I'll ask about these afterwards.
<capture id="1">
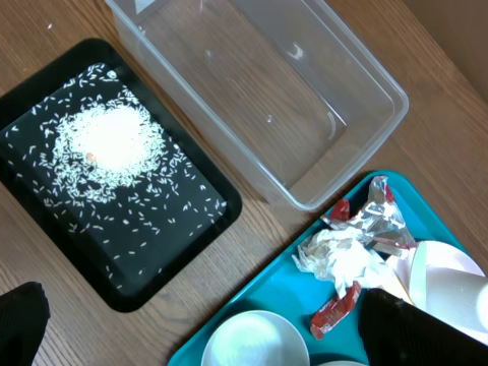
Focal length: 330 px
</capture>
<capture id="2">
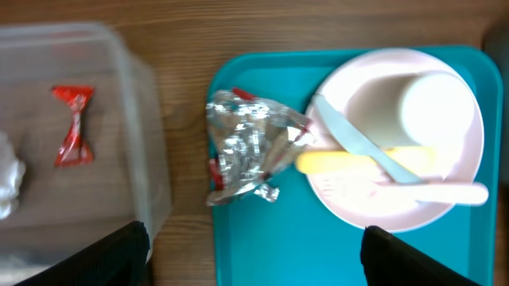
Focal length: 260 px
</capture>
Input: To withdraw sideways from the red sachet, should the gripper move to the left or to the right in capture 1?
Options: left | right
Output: left
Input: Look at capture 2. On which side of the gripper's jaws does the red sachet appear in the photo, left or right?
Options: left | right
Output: left
